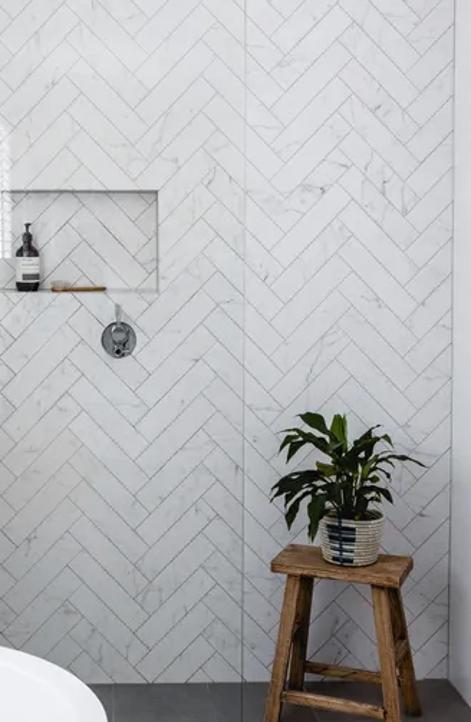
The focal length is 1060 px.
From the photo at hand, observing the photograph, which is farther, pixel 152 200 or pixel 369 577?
pixel 369 577

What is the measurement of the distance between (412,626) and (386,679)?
0.53 metres

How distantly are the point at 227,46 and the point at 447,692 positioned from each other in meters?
2.11

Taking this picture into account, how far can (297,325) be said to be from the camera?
11.0 feet

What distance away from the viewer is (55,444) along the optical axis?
2.34 m

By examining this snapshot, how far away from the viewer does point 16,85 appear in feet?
7.23

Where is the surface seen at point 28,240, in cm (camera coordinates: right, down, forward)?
(-45, -26, 226)

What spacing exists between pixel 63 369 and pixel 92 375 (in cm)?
6

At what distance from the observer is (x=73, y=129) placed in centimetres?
225

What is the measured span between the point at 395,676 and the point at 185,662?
77 centimetres

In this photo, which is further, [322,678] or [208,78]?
[322,678]

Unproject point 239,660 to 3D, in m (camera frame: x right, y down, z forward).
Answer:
(0.01, 0.70, 2.54)

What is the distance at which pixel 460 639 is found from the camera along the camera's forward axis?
3.39 metres

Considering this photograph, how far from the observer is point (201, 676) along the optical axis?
2.49 metres

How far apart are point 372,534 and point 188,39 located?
58.0 inches

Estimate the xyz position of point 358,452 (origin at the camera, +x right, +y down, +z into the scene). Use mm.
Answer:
(347, 259, 3085)

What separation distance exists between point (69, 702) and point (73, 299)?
0.86m

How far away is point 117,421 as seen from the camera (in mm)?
2362

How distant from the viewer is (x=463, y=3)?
3.23m

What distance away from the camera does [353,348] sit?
3.38 meters

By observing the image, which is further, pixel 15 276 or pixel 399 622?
pixel 399 622
